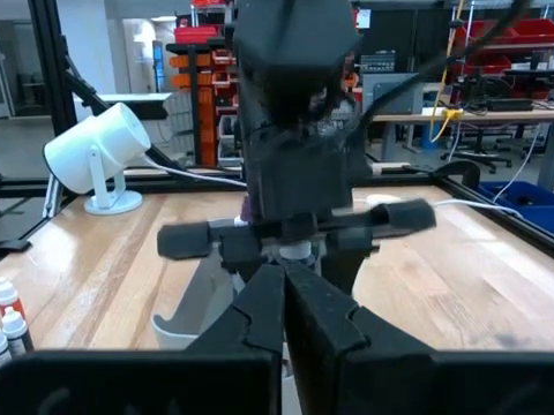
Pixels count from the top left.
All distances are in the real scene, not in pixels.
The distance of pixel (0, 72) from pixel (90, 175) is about 4.785 meters.
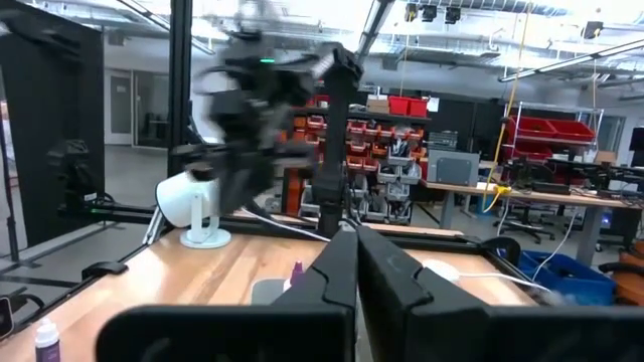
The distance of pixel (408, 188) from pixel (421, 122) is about 0.461 meters.
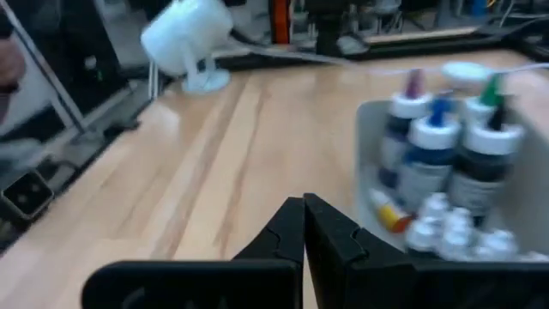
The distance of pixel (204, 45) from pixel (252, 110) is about 0.172 meters.
